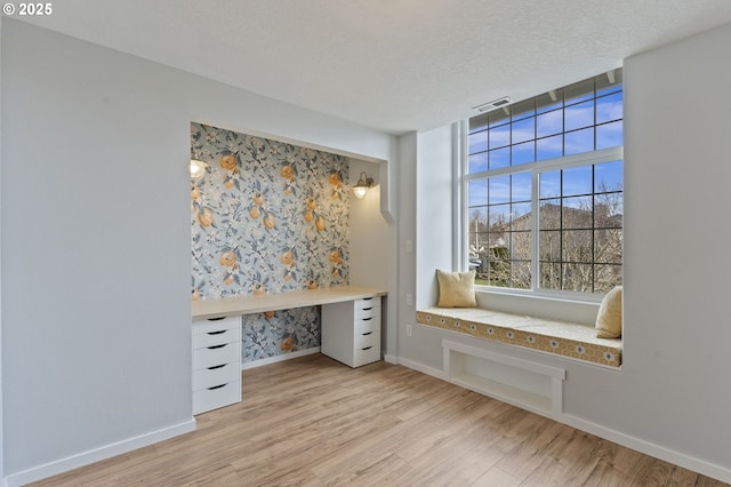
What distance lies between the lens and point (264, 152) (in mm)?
3625

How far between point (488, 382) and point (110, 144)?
340cm

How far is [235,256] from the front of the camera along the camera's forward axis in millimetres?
3471

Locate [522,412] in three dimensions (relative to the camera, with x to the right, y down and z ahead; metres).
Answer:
(1.21, 1.30, 2.68)

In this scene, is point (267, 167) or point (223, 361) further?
point (267, 167)

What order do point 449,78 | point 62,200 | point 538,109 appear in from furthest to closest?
point 538,109, point 449,78, point 62,200

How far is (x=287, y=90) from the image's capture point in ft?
8.66

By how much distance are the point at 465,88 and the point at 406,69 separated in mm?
558

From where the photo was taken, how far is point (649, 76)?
7.04 ft

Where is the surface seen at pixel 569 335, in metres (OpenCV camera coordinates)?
(1.51, 0.68, 2.55)

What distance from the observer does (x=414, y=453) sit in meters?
2.15

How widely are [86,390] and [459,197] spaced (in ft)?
11.6

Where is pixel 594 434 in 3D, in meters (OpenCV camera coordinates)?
(1.54, 1.29, 2.33)

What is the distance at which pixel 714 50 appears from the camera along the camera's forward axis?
76.0 inches

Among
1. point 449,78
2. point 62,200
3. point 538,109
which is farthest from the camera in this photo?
point 538,109

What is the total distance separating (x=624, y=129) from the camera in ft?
7.42

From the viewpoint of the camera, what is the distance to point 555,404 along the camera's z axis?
8.29 feet

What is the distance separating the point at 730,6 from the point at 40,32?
3605 mm

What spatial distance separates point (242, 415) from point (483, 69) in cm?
301

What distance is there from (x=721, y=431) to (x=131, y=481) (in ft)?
10.6

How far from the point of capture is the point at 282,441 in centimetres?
226

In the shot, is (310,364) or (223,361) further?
(310,364)

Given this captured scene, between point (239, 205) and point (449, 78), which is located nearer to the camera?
point (449, 78)
